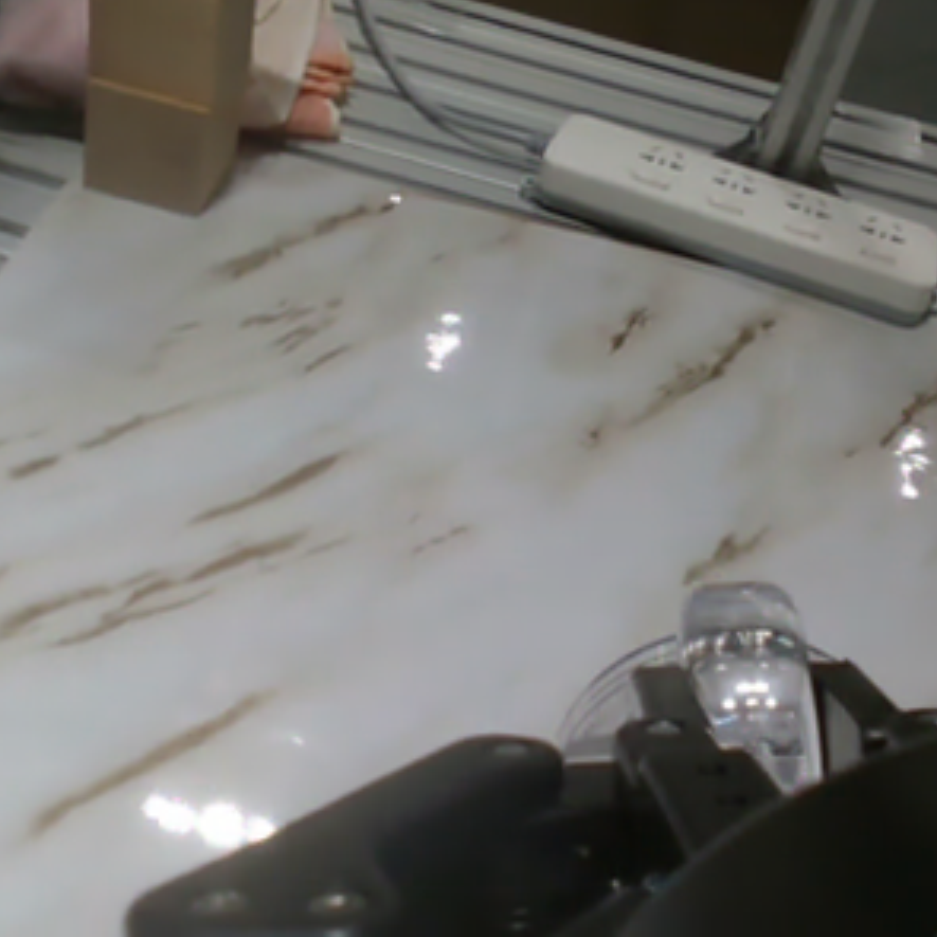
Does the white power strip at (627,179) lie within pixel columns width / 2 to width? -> yes
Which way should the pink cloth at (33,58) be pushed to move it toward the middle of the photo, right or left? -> right
